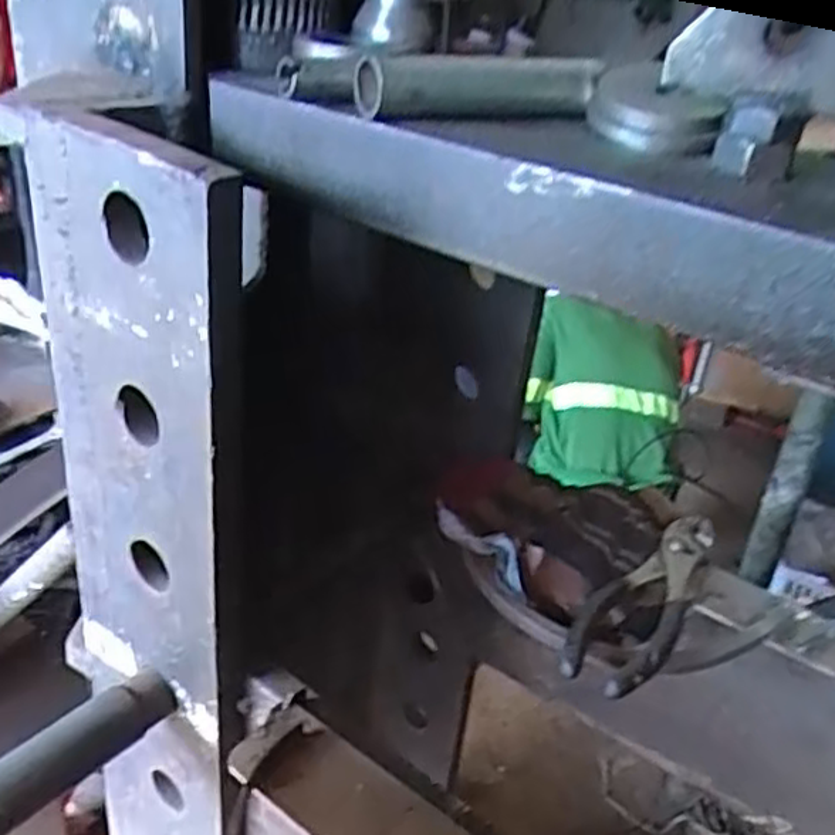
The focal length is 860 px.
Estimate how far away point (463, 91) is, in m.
0.39
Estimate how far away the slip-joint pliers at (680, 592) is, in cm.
55.1
